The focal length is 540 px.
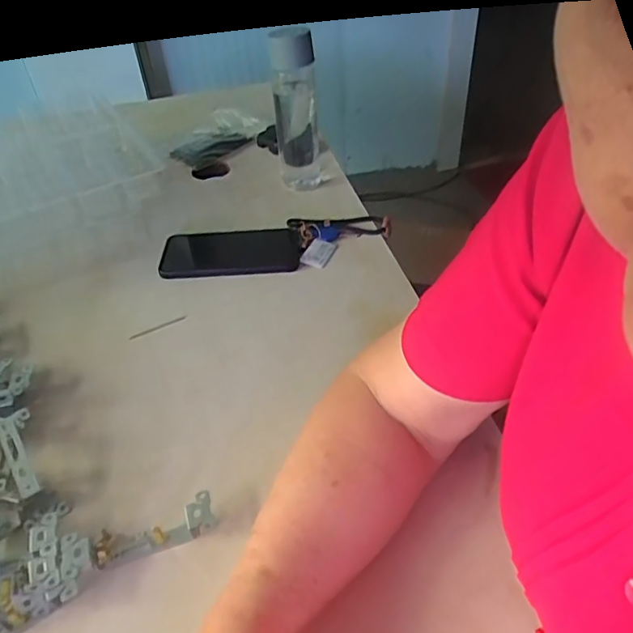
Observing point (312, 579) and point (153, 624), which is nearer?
point (312, 579)

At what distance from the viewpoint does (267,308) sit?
587 mm

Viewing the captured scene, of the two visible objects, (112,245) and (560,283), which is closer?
(560,283)

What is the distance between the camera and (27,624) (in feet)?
1.19

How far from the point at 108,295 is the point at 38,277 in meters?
0.08

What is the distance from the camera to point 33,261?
2.023 feet

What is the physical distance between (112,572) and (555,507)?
304mm

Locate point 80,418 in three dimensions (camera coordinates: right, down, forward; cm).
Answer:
(-21.4, 9.2, 48.7)

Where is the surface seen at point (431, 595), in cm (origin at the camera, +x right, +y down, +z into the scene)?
(7.7, 18.7, 36.0)

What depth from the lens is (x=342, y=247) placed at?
67.4 cm

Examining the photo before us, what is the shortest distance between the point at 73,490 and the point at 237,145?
63.9 cm

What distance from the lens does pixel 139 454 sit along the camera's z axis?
46.0cm

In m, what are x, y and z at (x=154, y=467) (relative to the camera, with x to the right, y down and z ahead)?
(-0.136, 0.127, 0.450)

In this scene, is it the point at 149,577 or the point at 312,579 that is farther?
the point at 149,577

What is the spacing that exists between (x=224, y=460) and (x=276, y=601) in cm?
15.4

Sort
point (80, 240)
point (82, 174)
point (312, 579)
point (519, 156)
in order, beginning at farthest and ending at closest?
point (519, 156)
point (82, 174)
point (80, 240)
point (312, 579)

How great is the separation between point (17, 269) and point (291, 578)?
0.49 meters

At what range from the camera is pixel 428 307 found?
367 millimetres

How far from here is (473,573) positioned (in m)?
0.37

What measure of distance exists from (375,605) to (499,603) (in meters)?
0.08

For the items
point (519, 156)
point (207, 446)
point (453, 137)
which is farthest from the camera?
point (519, 156)

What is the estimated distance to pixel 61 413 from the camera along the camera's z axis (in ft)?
1.61

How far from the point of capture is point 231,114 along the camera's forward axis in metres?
0.96
